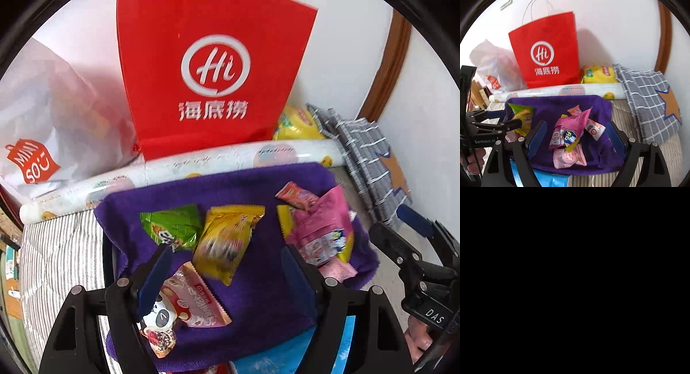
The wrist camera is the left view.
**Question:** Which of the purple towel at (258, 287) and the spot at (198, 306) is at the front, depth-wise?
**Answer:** the spot at (198, 306)

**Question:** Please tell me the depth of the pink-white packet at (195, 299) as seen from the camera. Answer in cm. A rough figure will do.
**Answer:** 14 cm

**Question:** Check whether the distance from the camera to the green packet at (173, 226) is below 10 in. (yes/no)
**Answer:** yes

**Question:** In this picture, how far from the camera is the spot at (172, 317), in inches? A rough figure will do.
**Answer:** 4 in

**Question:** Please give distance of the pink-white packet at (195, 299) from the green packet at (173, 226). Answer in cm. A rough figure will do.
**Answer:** 7 cm

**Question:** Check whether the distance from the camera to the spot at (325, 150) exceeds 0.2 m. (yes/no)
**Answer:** yes

